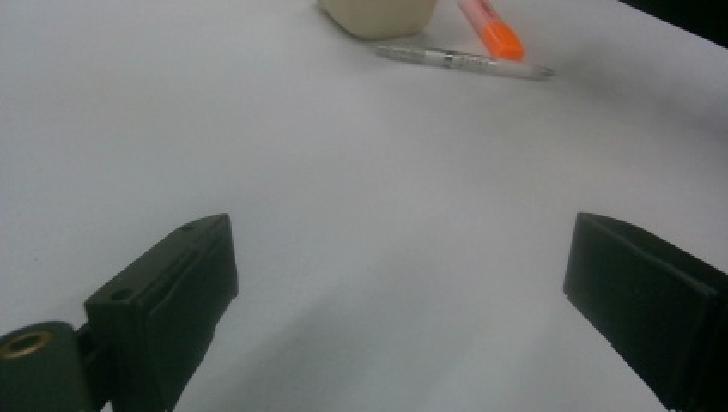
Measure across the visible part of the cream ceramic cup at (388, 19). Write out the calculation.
Physical size ≈ 7.5 cm
Endpoints: (335, 19), (428, 19)
Size in pixels = 428 − 335 = 93 px
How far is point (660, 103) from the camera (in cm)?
31.5
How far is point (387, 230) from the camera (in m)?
0.174
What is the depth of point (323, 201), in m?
0.178
